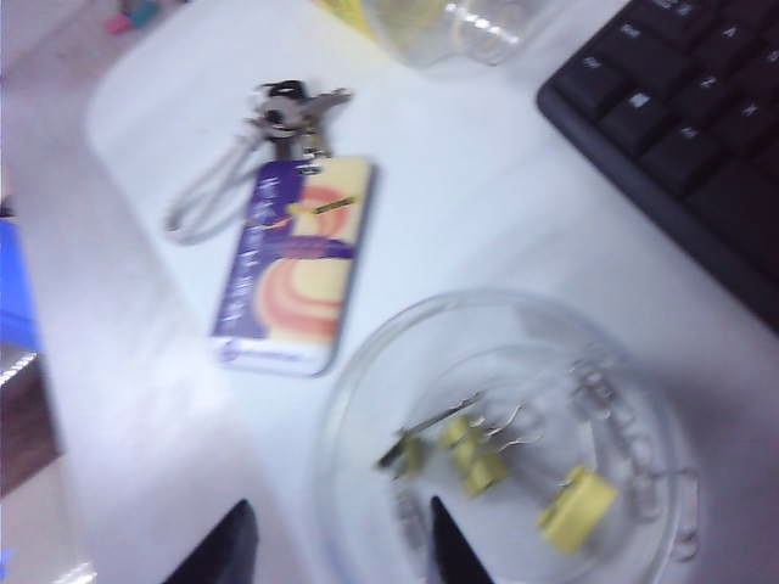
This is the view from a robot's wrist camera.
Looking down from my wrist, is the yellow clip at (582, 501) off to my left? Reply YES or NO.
NO
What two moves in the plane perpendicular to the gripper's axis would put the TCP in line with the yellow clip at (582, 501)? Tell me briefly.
Go 66 mm to the right and 67 mm down.
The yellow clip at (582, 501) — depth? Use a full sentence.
Seen from the camera, the yellow clip at (582, 501) lies at a depth of 175 mm.
